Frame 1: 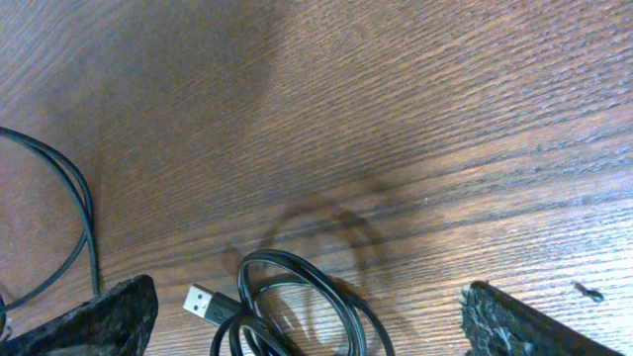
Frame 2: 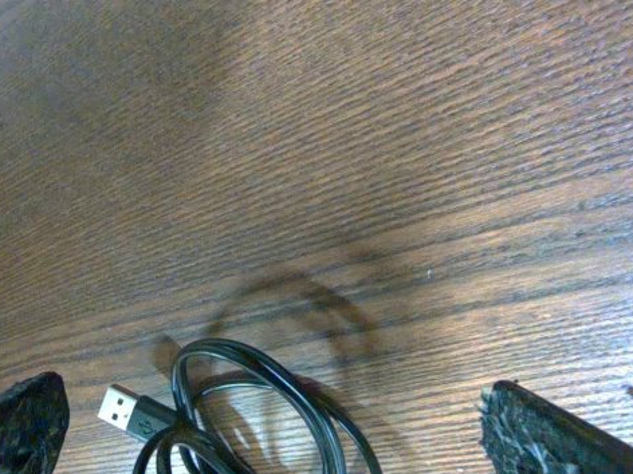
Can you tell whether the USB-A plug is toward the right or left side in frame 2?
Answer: left
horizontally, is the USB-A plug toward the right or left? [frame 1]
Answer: left
